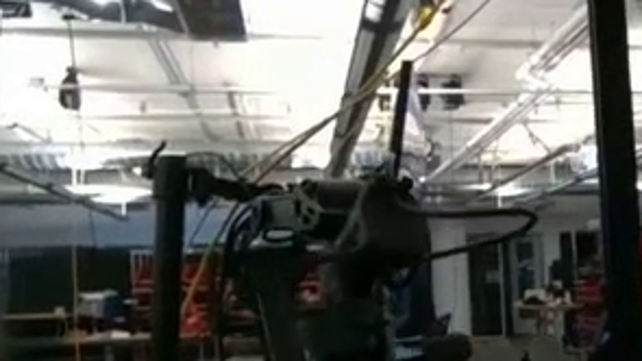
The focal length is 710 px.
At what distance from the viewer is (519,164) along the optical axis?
4658mm

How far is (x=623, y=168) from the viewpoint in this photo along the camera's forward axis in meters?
0.694

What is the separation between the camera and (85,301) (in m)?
4.930

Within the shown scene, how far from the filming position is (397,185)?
1.890ft

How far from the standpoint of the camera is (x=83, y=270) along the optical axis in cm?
498.8

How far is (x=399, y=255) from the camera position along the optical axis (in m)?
0.560

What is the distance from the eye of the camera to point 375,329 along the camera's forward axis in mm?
564

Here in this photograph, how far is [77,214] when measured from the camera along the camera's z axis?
508.8 centimetres

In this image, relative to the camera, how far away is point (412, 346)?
56.8cm
